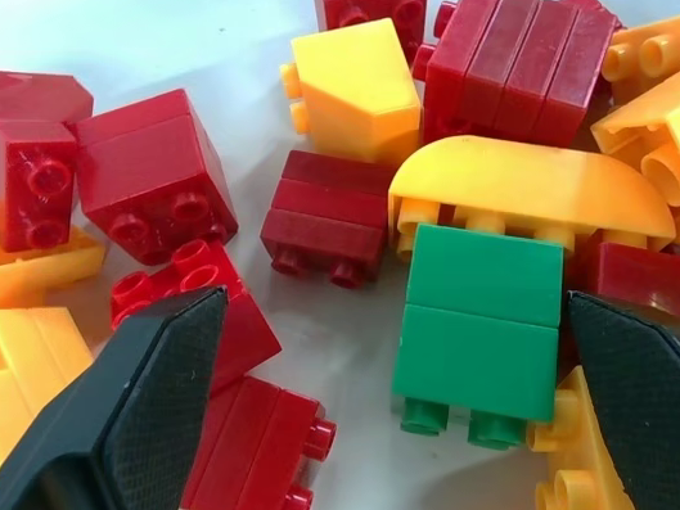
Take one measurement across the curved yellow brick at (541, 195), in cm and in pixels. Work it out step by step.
Actual size ≈ 5.6 cm
Opposite edges: (388, 195), (660, 195)
Size in the image = 660 - 388 = 272 px
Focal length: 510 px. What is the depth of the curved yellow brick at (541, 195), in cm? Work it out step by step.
Distance = focal length × actual size / size in the image = 510 × 5.6 / 272 = 10.5 cm
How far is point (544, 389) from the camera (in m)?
0.095
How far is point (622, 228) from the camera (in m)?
0.102
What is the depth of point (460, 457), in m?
0.114
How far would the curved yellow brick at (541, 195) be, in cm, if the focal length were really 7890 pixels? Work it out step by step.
Distance = focal length × actual size / size in the image = 7890 × 5.6 / 272 = 162.4 cm
